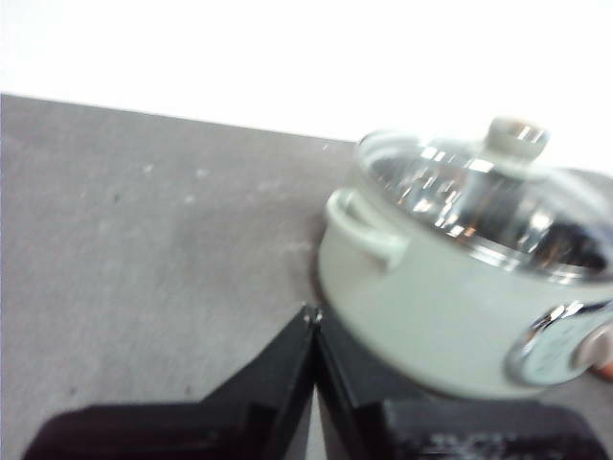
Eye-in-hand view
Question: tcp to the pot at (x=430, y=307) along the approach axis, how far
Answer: 14.9 centimeters

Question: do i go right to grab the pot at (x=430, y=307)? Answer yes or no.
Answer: yes

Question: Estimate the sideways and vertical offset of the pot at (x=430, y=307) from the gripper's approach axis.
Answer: right by 8.1 centimeters and down by 8.4 centimeters

